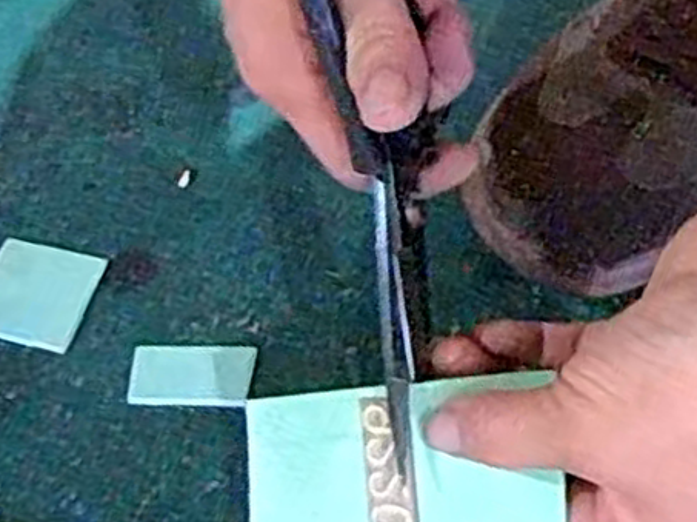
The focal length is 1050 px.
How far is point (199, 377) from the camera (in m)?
0.382
